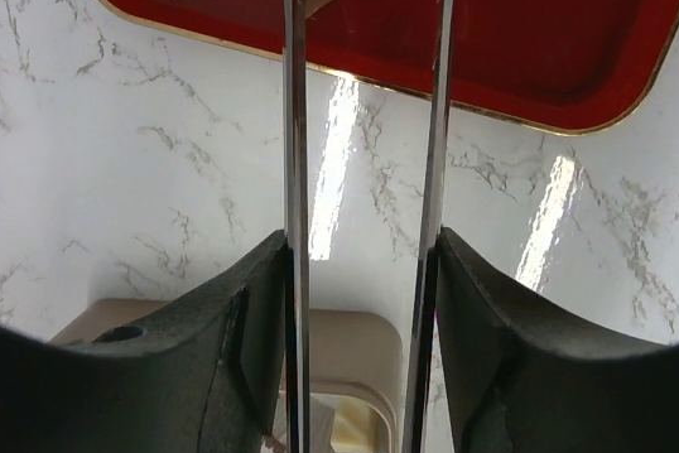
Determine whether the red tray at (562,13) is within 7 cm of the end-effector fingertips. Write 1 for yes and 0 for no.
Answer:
0
